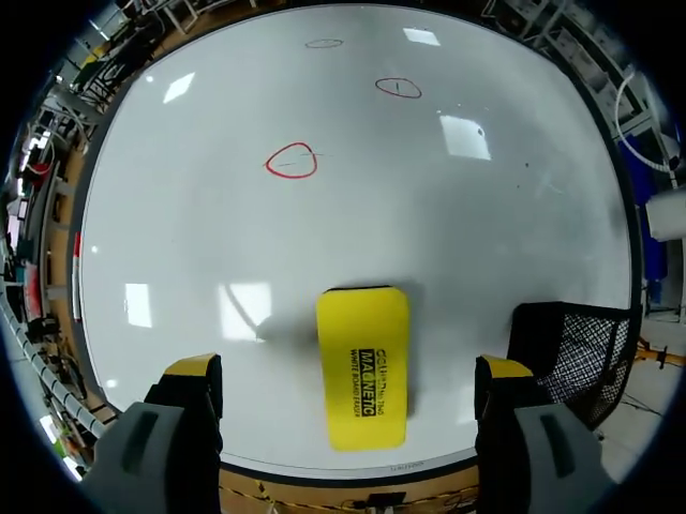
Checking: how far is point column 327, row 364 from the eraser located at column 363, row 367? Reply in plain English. Between point column 327, row 364 and the eraser located at column 363, row 367, the distance is 2.0 cm.
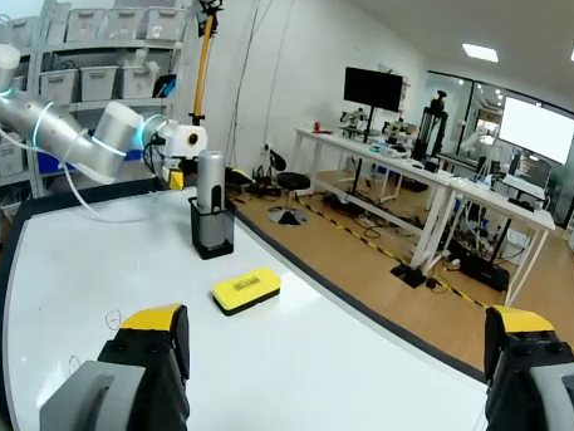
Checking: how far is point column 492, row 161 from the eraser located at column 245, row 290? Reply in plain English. Between point column 492, row 161 and the eraser located at column 245, row 290, the distance is 279.9 cm.
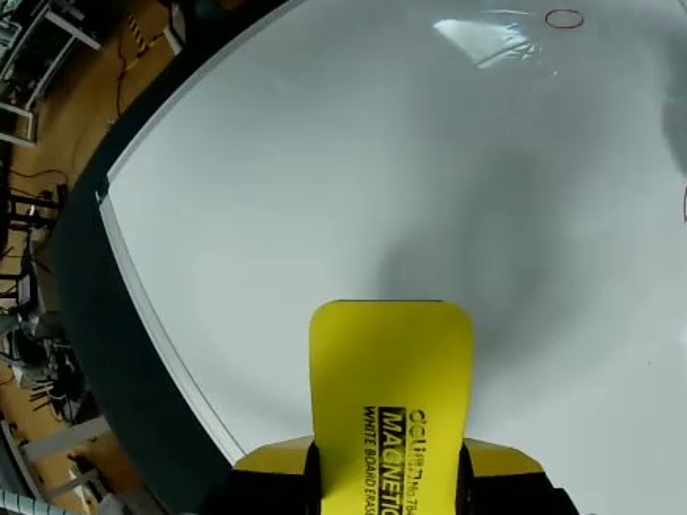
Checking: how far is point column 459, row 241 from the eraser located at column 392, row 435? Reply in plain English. Between point column 459, row 241 and the eraser located at column 392, row 435, the distance is 11.0 cm.
